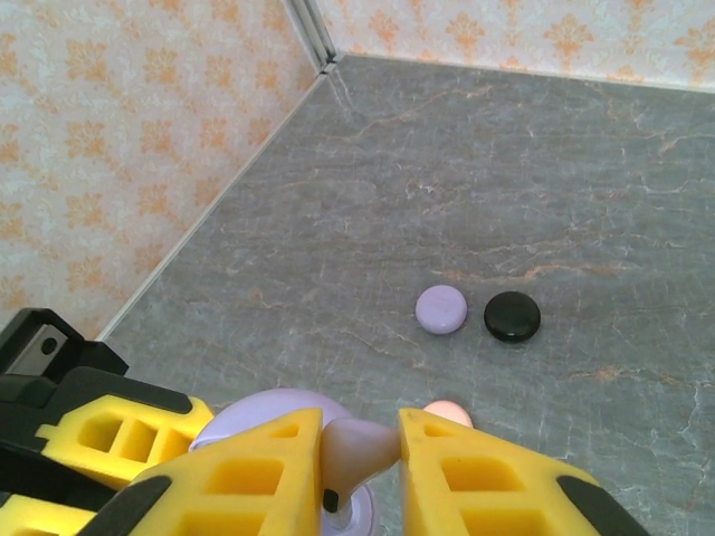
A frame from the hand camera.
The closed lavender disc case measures 49 mm across.
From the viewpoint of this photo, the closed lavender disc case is 420 mm away.
